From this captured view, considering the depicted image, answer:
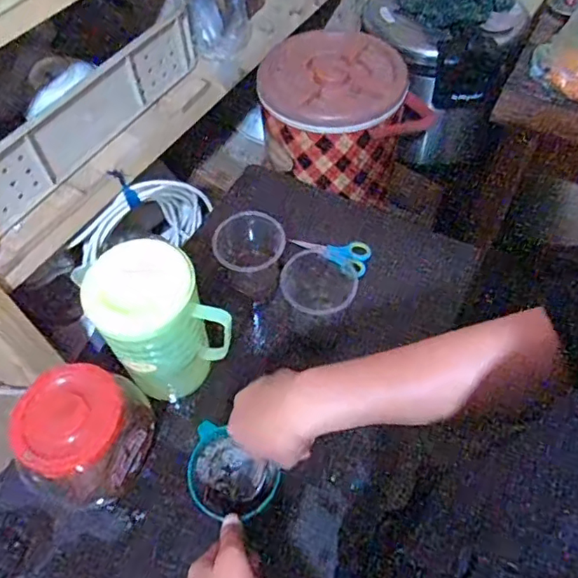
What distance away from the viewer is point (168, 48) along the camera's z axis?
1004mm

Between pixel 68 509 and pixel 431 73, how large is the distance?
1007 mm

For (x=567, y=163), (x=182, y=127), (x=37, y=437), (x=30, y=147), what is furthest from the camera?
(x=182, y=127)

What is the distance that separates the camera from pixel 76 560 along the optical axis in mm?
608

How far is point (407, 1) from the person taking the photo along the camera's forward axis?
45.19 inches

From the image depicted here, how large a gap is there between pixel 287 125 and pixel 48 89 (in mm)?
407

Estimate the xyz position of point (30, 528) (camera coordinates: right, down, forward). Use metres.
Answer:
(-0.271, 0.248, 0.612)

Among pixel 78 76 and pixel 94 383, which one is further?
pixel 78 76

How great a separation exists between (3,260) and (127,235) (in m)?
0.472

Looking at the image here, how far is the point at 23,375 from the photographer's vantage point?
98.4cm

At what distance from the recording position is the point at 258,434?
451 mm

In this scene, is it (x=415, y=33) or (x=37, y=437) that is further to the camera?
(x=415, y=33)

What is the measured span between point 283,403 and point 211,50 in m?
0.880

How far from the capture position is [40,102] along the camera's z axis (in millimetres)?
882

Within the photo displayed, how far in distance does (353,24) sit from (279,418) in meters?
1.085

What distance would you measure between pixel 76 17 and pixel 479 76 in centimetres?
83.1

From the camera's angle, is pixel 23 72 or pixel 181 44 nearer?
pixel 23 72

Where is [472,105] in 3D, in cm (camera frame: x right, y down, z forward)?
(39.5, -39.5, 113.1)

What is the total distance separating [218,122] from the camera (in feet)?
5.113

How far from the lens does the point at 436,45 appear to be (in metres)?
1.100

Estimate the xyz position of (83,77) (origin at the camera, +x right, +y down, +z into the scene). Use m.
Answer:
(-0.354, -0.363, 0.902)

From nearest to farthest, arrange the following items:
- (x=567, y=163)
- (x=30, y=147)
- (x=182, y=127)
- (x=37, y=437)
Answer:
(x=37, y=437), (x=30, y=147), (x=567, y=163), (x=182, y=127)

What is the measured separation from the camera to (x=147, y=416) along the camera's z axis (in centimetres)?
62.1
